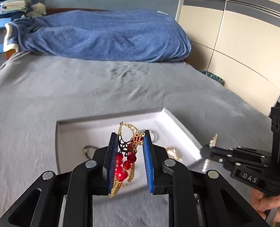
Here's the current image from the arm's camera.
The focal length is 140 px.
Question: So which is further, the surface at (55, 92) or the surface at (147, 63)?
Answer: the surface at (147, 63)

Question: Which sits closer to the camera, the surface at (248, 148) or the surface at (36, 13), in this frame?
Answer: the surface at (248, 148)

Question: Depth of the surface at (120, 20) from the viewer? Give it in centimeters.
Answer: around 96.6 cm

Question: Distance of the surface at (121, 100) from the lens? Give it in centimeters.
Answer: around 48.2 cm

